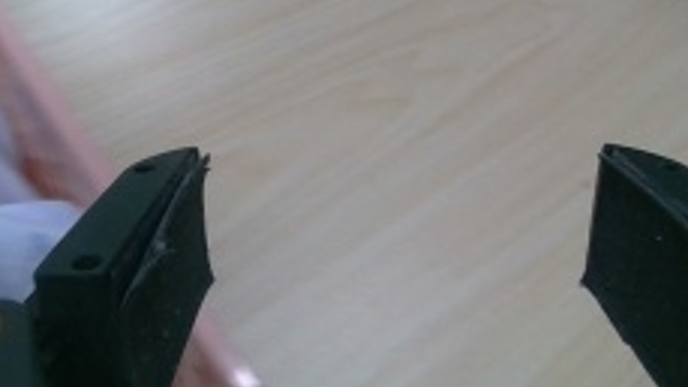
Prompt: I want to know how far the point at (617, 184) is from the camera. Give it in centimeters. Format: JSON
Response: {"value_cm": 9.2}

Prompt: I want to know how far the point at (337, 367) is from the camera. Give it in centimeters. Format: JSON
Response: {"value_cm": 24.0}

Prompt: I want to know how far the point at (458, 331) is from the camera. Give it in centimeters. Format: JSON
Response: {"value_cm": 25.4}

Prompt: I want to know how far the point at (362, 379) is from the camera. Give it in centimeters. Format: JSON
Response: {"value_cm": 23.9}

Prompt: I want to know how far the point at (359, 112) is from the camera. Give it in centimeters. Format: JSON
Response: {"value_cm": 31.1}

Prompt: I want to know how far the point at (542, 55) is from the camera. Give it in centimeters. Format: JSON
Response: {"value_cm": 35.2}

